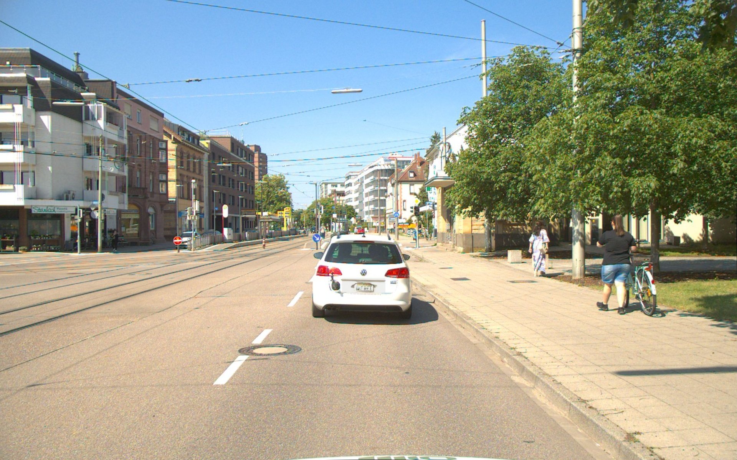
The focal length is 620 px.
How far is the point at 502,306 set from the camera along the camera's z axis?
11.5 metres

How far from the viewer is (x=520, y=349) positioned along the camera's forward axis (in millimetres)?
7527

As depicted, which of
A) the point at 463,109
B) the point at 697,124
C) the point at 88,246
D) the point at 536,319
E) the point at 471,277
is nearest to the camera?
the point at 536,319

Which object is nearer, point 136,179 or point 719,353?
point 719,353

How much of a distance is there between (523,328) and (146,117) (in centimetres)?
6544

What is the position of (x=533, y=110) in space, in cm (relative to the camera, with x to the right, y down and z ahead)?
(691, -480, 2700)

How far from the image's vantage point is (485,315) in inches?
415

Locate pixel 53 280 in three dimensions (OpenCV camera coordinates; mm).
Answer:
(-10952, 1746, 21110)

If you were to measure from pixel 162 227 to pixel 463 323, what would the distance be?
67.0m

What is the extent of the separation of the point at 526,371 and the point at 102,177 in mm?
55756

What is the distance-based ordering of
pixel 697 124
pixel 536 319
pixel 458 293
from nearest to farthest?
pixel 536 319, pixel 458 293, pixel 697 124

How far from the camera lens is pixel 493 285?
16.0 metres

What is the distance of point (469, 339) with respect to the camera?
29.4ft

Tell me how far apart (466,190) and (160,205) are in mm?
51583

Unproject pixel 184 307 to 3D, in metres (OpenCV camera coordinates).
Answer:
(-4.00, 1.63, 13.03)

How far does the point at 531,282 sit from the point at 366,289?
7.69 metres

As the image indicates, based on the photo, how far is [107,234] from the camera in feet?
186

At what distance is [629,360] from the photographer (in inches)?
261

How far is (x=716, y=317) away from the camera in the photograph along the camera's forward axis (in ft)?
30.0

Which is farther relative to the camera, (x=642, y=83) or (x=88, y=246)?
(x=88, y=246)

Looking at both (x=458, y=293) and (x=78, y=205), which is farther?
(x=78, y=205)

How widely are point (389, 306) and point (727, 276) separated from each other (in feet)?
38.9

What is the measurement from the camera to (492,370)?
272 inches
